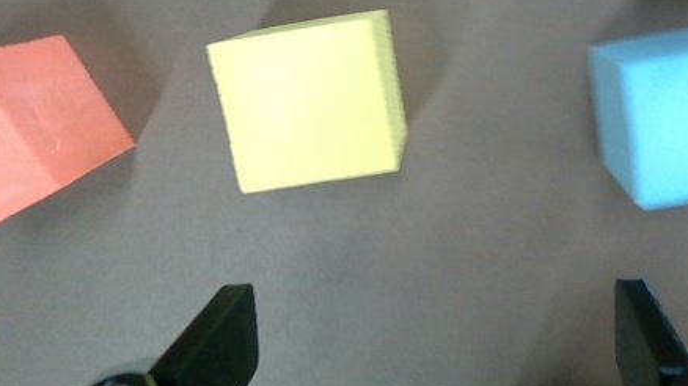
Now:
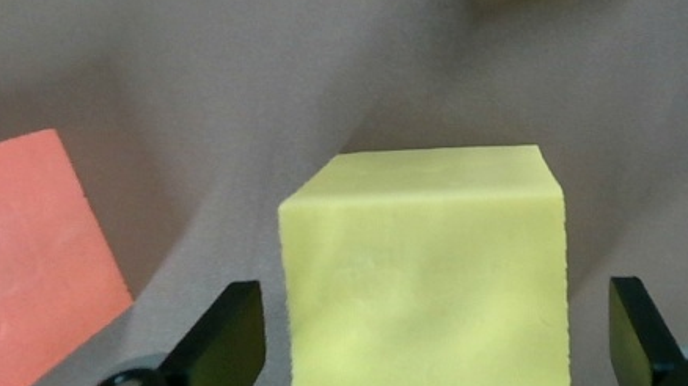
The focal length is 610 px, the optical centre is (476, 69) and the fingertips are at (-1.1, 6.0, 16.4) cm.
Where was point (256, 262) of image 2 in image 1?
[210, 108]
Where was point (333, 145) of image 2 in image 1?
[251, 24]
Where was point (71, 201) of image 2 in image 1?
[83, 80]
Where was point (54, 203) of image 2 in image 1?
[72, 80]
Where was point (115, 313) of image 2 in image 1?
[124, 147]
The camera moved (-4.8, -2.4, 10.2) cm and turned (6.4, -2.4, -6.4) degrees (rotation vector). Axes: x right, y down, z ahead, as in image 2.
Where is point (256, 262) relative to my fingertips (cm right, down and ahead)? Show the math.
In image 1: (210, 108)
Lens distortion: small
Without the rotation = (210, 108) rotated by (-6.4, 2.4, 6.4) degrees = (231, 147)
Parallax in y = 147 - 262 = -115 px
Pixels from centre = 147 - 69 = 78 px
Depth = (focal length * move down - pixels from centre * move ahead) / parallax = (610 * (-2.4) - 78 * 10.2) / (-115) = (-1464 - 795.6) / (-115) = -2259.6 / (-115) = 19.6 cm
Right of the camera = (x - centre x) * depth / focal length = (256 - 476) * 19.6 / 610 = -7.1 cm
Down from the camera = (y - centre y) * depth / focal length = (262 - 69) * 19.6 / 610 = 6.2 cm
From the fingertips = (right, down, depth) - fingertips = (-7.1, 6.2, 19.6) - (-1.1, 6.0, 16.4) = (-6.0, 0.2, 3.2) cm
Would closing now pinch that exact spot? no
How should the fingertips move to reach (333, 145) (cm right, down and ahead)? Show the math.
In image 1: (251, 24)
Lens distortion: small
Without the rotation = (251, 24) rotated by (-6.4, 2.4, 6.4) degrees = (283, 69)
Parallax in y = 69 - 145 = -76 px
Pixels from centre = 69 - 69 = 0 px
Depth = (focal length * move down - pixels from centre * move ahead) / parallax = (610 * (-2.4) - 0 * 10.2) / (-76) = (-1464 - 0) / (-76) = -1464 / (-76) = 19.3 cm
Right of the camera = (x - centre x) * depth / focal length = (333 - 476) * 19.3 / 610 = -4.5 cm
Down from the camera = (y - centre y) * depth / focal length = (145 - 69) * 19.3 / 610 = 2.4 cm
From the fingertips = (right, down, depth) - fingertips = (-4.5, 2.4, 19.3) - (-1.1, 6.0, 16.4) = (-3.4, -3.6, 2.9) cm
Would closing now pinch that exact spot? no
